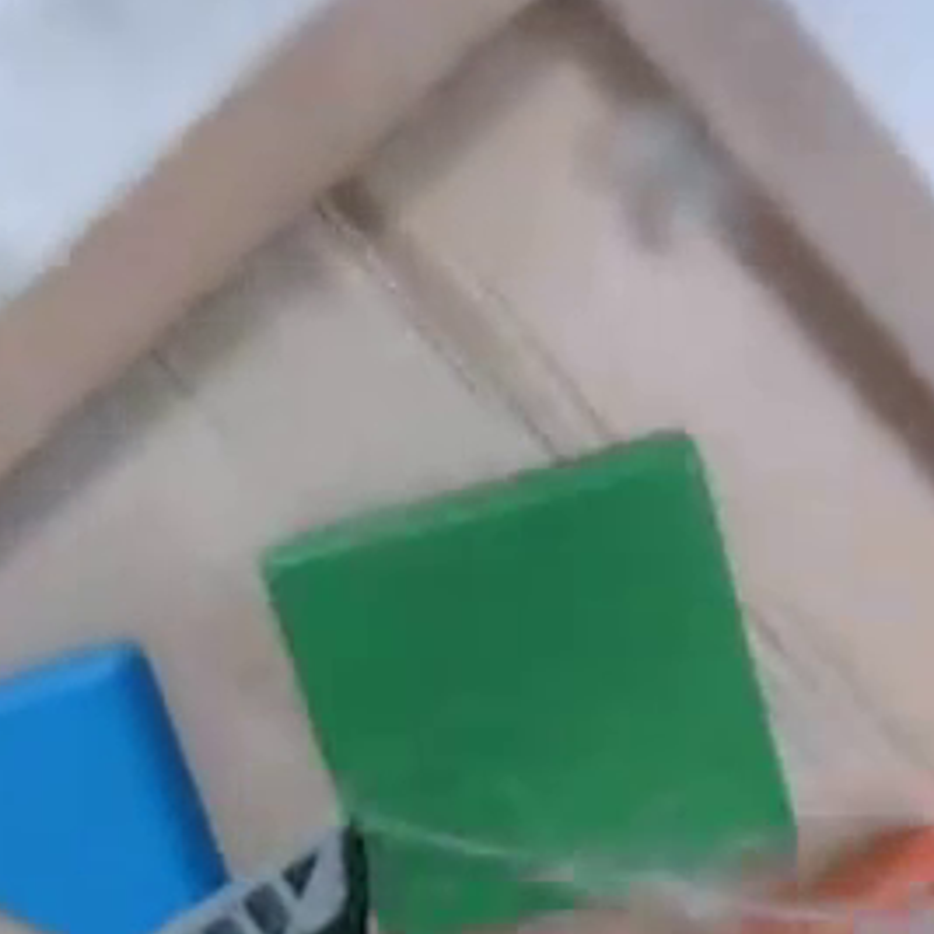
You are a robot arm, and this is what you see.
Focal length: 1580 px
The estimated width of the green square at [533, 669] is 3.7cm.
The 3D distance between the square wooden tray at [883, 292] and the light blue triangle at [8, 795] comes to 8.5cm.
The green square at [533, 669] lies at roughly 13.3cm from the camera.
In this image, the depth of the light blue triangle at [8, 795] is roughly 13.7cm.
